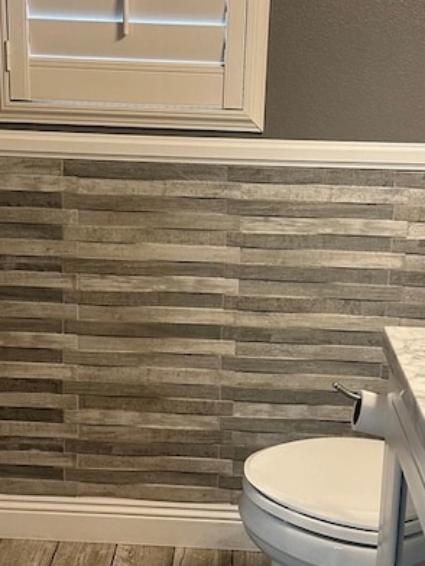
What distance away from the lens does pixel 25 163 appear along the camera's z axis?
7.54 feet

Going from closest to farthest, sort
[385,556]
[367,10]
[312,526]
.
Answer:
1. [385,556]
2. [312,526]
3. [367,10]

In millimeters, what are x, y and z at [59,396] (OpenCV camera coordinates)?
(-416, 308, 2459)

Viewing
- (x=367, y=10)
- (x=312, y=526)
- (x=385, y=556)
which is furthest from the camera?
(x=367, y=10)

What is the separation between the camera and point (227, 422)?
8.03ft

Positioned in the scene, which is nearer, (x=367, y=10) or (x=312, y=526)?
(x=312, y=526)

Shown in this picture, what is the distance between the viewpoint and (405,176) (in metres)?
2.26

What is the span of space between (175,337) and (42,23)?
34.5 inches

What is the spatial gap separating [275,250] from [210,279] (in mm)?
187

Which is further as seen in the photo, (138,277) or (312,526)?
(138,277)

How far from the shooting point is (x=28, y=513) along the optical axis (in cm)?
253

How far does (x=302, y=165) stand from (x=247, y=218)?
20 centimetres

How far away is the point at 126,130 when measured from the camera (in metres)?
2.26

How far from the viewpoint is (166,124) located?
2244 millimetres

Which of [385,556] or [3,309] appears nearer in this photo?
[385,556]

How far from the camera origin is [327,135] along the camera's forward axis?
2239 mm

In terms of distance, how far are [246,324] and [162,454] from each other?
0.44 m

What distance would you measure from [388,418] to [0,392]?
4.72 feet

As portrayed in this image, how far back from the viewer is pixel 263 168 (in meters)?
2.26

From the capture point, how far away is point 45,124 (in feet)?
7.44

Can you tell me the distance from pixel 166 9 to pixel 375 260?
32.6 inches

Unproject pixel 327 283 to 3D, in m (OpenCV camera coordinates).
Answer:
(0.30, 0.00, 2.33)

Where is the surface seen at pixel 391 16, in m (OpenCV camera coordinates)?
(0.44, -0.65, 2.16)
